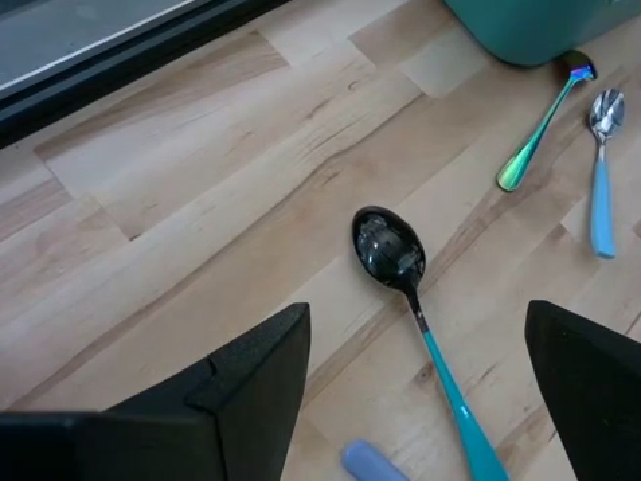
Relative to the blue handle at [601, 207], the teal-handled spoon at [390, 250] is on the left in the image.
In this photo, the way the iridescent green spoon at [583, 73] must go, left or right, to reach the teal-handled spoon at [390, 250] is left.
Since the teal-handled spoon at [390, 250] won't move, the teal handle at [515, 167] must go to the left in the image to meet it.
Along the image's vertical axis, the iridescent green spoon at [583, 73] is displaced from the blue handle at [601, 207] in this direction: up.
